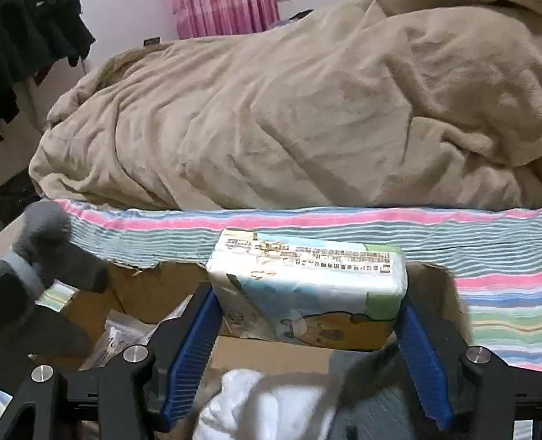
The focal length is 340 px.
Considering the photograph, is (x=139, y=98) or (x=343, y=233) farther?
(x=139, y=98)

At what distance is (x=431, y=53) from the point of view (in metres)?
0.287

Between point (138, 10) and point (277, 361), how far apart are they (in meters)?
2.811

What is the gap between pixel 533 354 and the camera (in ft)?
0.570

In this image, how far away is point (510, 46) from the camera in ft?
0.773

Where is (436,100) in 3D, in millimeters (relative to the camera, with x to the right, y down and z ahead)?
(160, -116, 290)

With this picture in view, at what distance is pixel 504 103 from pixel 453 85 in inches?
2.12

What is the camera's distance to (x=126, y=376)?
0.238ft

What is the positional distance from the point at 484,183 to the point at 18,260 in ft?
1.225

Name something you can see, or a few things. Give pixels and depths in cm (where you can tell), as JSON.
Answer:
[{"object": "clear plastic bag", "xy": [117, 333]}, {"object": "tissue pack", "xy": [306, 289], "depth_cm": 10.3}, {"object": "heaped tan blanket", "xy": [367, 100], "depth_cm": 30.6}, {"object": "grey-blue cloth", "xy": [367, 433], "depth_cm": 11.8}, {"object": "open box", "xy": [444, 294], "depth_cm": 17.2}]

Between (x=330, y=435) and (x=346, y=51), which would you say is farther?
(x=346, y=51)

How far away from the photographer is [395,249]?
0.109 m

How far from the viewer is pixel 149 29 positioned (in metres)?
2.321

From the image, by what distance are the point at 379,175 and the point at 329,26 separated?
325mm

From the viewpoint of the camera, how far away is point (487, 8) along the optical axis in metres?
0.261

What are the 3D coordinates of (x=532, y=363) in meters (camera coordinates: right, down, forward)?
(0.171, 0.102, 0.166)

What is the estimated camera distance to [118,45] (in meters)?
2.082

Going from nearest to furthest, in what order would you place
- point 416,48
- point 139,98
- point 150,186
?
point 416,48 → point 150,186 → point 139,98
